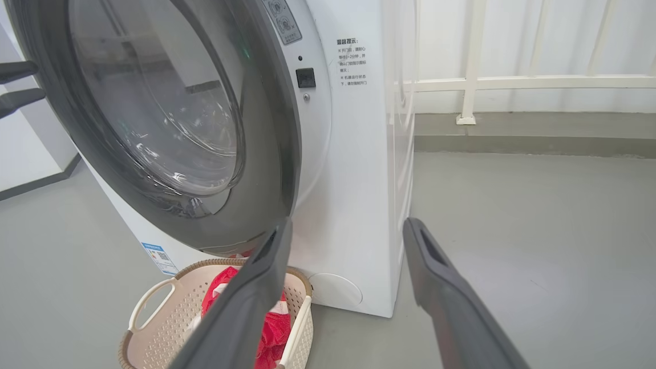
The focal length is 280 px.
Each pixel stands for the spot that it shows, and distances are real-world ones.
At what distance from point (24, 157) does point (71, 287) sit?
1119mm

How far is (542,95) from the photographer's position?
1139mm

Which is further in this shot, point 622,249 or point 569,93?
point 569,93

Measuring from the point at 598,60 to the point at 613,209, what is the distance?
0.58 meters

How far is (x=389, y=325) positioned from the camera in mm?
542

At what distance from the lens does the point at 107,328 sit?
0.64 metres

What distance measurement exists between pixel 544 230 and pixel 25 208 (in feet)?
7.10

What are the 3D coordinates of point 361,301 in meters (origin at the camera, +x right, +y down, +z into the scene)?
(0.064, 0.227, 0.525)

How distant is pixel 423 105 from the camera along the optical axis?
1305 mm

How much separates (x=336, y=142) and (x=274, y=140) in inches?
3.44

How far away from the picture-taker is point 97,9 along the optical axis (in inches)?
14.79

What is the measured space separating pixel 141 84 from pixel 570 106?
1.47m

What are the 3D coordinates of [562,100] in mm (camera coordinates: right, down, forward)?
(969, -349, 1121)

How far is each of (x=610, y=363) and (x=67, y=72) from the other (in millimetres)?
982

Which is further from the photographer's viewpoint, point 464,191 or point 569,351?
point 464,191

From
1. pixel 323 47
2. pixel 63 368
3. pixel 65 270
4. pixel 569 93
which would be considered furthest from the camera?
pixel 569 93

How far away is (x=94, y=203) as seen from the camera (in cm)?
127.0

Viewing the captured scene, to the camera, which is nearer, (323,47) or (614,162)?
(323,47)

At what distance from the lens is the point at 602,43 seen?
0.91 metres

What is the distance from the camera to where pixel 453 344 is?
62 millimetres

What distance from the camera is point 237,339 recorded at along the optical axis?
6.3 centimetres

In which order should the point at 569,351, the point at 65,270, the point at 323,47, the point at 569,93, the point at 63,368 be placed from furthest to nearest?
1. the point at 569,93
2. the point at 65,270
3. the point at 63,368
4. the point at 569,351
5. the point at 323,47

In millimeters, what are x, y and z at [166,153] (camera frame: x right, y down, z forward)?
(-278, -54, 490)
